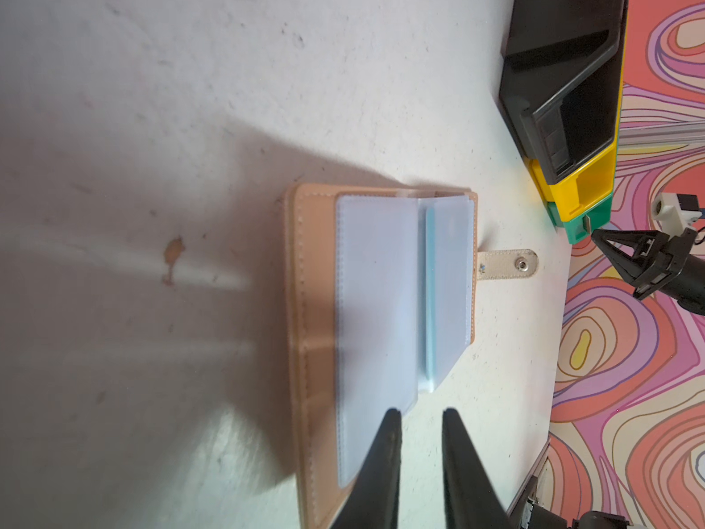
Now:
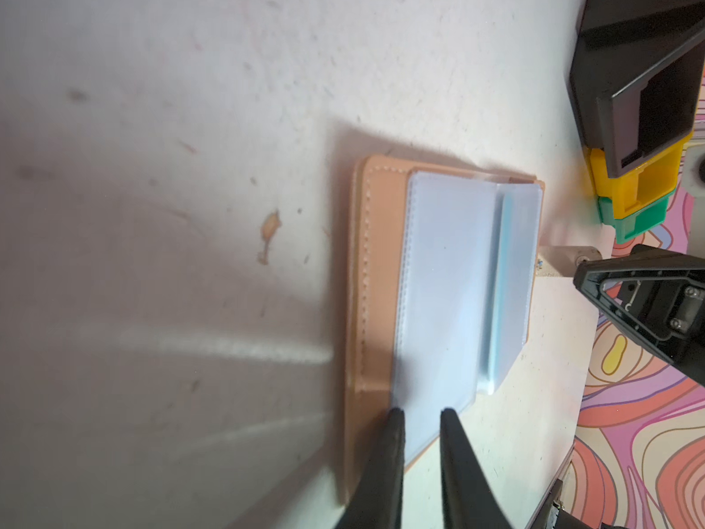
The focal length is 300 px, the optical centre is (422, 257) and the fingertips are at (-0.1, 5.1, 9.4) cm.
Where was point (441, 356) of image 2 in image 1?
[381, 361]
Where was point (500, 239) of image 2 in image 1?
[427, 247]
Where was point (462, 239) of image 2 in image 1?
[390, 252]
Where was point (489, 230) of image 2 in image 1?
[415, 242]
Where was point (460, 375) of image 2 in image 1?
[401, 377]
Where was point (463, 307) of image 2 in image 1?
[397, 315]
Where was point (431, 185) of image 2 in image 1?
[357, 207]
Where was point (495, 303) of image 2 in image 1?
[427, 309]
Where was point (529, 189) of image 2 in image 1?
[456, 201]
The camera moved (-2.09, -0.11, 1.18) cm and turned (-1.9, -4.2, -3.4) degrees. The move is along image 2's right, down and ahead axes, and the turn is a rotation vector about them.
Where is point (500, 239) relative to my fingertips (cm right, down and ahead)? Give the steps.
In image 1: (427, 247)
Lens distortion: small
With the camera's turn undone = (427, 247) rotated by (1.9, 4.2, 3.4) degrees = (450, 238)
Disparity in x = 450 - 500 = -50 px
Pixels from centre = 450 - 422 = 28 px
Depth = (focal length × move right - pixels from centre × move ahead) / disparity = (300 × (-2.09) - 28 × 1.18) / (-50) = (-627 - 33.04) / (-50) = -660.04 / (-50) = 13.2 cm
Right of the camera = (x - centre x) × depth / focal length = (500 - 422) × 13.2 / 300 = 3.4 cm
Down from the camera = (y - centre y) × depth / focal length = (239 - 257) × 13.2 / 300 = -0.8 cm
From the fingertips = (right, down, depth) - fingertips = (3.4, -0.8, 13.2) - (-0.1, 5.1, 9.4) = (3.5, -5.9, 3.8) cm
If I closed now, would that point be between the fingertips? no
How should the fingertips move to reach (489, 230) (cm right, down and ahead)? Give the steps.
In image 1: (415, 242)
Lens distortion: small
With the camera's turn undone = (415, 242) rotated by (1.9, 4.2, 3.4) degrees = (438, 232)
Disparity in x = 438 - 489 = -51 px
Pixels from centre = 438 - 422 = 16 px
Depth = (focal length × move right - pixels from centre × move ahead) / disparity = (300 × (-2.09) - 16 × 1.18) / (-51) = (-627 - 18.88) / (-51) = -645.88 / (-51) = 12.7 cm
Right of the camera = (x - centre x) × depth / focal length = (489 - 422) × 12.7 / 300 = 2.8 cm
Down from the camera = (y - centre y) × depth / focal length = (230 - 257) × 12.7 / 300 = -1.1 cm
From the fingertips = (right, down, depth) - fingertips = (2.8, -1.1, 12.7) - (-0.1, 5.1, 9.4) = (2.9, -6.2, 3.3) cm
If I closed now, would that point be between the fingertips? no
